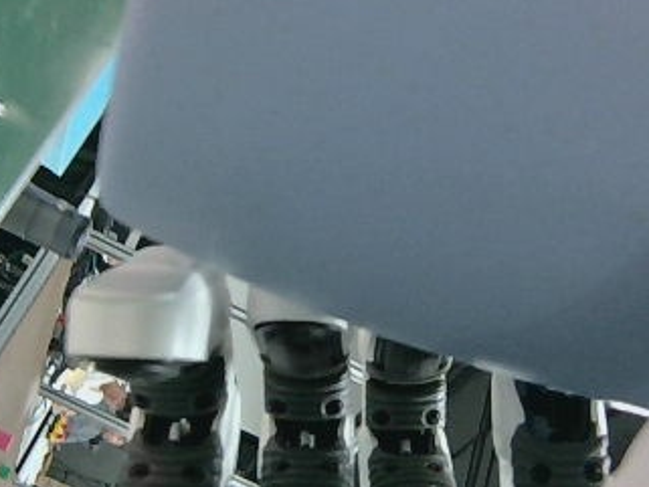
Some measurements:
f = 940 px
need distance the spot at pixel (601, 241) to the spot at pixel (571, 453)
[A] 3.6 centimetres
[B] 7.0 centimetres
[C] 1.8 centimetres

B

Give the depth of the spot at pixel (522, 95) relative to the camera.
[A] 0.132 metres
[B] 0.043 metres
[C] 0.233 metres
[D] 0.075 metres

A

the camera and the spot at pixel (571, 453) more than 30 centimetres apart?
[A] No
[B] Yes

A

